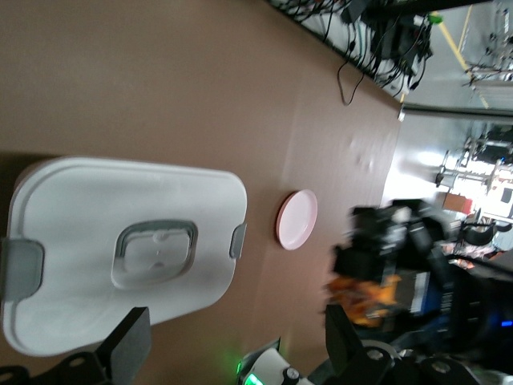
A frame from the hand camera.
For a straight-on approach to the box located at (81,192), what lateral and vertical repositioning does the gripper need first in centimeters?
left 18.6, up 5.0
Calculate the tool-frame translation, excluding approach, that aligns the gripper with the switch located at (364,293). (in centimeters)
right 9.6, down 2.5
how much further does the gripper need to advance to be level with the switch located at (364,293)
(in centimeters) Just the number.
8.7
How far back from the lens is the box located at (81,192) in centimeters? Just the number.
34.0
